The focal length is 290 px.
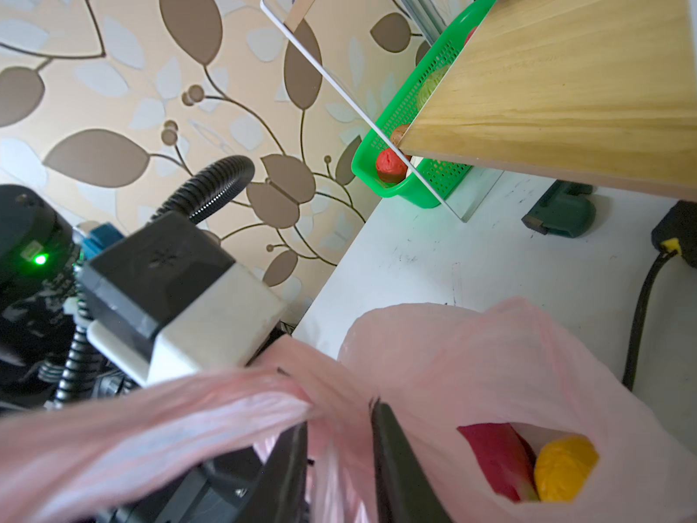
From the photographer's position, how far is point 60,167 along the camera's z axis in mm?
489

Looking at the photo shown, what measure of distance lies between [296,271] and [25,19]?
0.595 metres

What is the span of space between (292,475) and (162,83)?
2.122ft

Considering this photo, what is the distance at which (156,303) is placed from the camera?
70mm

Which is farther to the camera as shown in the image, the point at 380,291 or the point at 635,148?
the point at 380,291

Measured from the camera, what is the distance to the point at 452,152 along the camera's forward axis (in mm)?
276

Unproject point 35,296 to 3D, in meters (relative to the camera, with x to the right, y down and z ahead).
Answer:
(-0.128, 0.013, 0.116)

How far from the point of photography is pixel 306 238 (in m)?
0.707

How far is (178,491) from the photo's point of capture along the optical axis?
0.108 meters

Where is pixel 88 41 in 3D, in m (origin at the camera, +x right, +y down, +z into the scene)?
(-0.421, -0.333, 0.453)

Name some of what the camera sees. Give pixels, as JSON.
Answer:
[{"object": "yellow fruit", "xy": [563, 466]}, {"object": "pink-red fruit", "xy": [495, 457]}]

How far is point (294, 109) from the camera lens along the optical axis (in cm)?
60.8

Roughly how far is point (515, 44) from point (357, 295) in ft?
1.328

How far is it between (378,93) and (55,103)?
600 mm

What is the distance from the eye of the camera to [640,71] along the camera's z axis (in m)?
0.177

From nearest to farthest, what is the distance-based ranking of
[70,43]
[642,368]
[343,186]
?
[642,368] < [70,43] < [343,186]

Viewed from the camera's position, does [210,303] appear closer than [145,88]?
Yes

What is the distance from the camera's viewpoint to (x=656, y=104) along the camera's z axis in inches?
6.37
